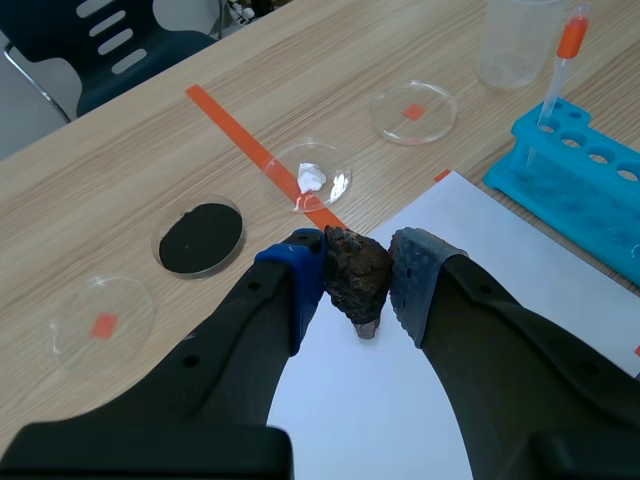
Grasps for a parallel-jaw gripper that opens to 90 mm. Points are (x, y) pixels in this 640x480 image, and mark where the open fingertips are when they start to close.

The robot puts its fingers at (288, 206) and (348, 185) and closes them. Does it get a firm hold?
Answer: No

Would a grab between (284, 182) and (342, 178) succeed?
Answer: Yes

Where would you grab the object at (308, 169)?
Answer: [[292, 162], [332, 199]]

